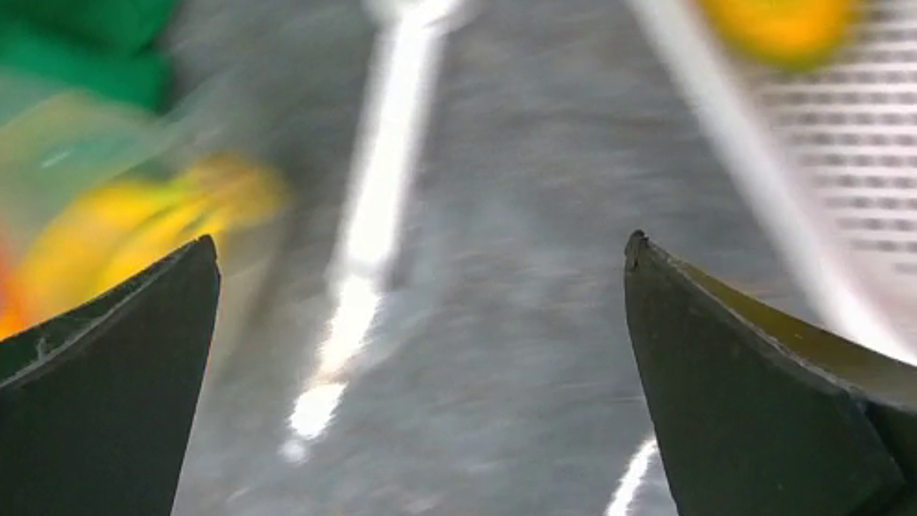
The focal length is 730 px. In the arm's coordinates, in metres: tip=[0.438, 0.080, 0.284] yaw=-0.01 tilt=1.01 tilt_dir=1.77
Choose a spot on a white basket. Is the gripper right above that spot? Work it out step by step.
White basket: pixel (873, 178)
Going straight down, the gripper lands at: (572, 249)
Gap right in the picture ≈ 0.150 m
Gap up in the picture ≈ 0.033 m
Picture right, in the arm's axes = (cos(yaw), sin(yaw)) = (cos(-0.01), sin(-0.01)) = (1.000, -0.010)
Picture up, in the arm's axes = (-sin(yaw), cos(yaw)) = (0.010, 1.000)
Move = gap right * picture right + gap up * picture up = 0.150 * (1.000, -0.010) + 0.033 * (0.010, 1.000) = (0.150, 0.032) m
Target = tip + move = (0.438, 0.080) + (0.150, 0.032) = (0.588, 0.112) m
Length of the move = sqrt(0.150^2 + 0.032^2) = 0.153 m
Lined up (within 0.02 m)? 0.153 >= 0.02, so no
